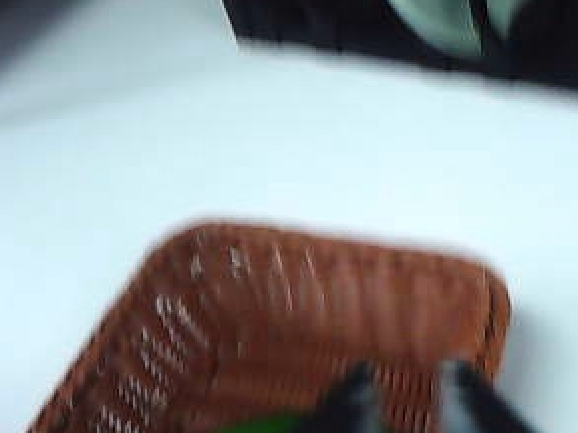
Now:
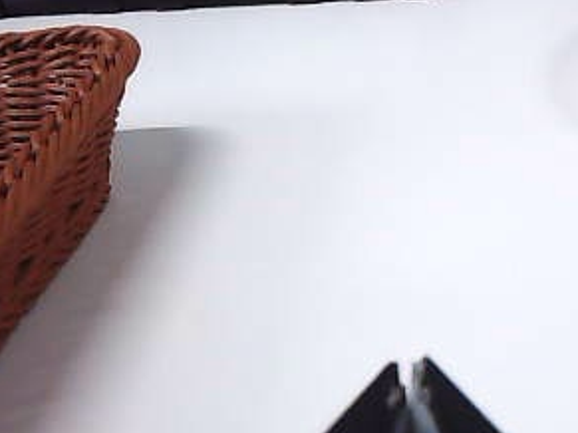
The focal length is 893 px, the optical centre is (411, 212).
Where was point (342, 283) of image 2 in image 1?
out of view
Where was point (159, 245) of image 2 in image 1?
out of view
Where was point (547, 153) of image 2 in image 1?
out of view
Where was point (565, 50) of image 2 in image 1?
out of view
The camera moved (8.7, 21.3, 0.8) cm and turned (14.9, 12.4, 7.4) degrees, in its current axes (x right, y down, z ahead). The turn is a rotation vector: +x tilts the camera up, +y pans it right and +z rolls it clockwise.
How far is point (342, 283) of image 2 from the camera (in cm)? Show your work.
Match in image 1: out of view, so can't triangulate
Estimated depth ≈ 33.1 cm
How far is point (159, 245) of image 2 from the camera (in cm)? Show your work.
Match in image 1: out of view, so can't triangulate
Estimated depth ≈ 36.9 cm
